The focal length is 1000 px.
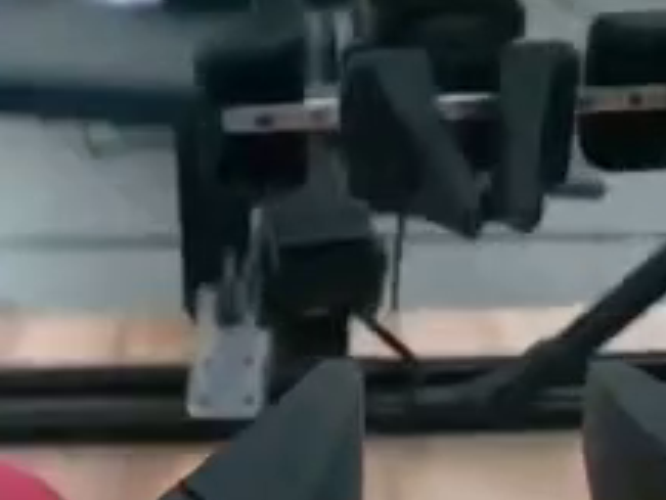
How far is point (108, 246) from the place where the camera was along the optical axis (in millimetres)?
3017

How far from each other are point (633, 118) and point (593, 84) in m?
0.022

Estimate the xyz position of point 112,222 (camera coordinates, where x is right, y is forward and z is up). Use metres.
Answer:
(-0.693, 3.178, 0.088)

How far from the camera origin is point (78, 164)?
11.845 feet

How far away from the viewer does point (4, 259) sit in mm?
2950

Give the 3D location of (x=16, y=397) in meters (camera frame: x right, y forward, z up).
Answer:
(-0.226, 0.726, -0.105)

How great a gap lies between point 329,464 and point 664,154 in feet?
1.115

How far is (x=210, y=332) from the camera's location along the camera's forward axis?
77.6cm

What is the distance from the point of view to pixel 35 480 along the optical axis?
608 mm

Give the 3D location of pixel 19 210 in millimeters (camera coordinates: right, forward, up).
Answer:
(-1001, 3242, 129)

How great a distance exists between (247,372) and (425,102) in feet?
1.365

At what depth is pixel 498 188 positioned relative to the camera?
1.122ft

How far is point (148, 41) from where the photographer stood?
1145 mm

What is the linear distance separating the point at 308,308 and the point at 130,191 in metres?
2.870

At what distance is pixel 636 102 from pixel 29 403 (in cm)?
49.6

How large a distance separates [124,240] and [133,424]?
7.982 feet

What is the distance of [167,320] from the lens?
828mm

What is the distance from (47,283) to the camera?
2814mm
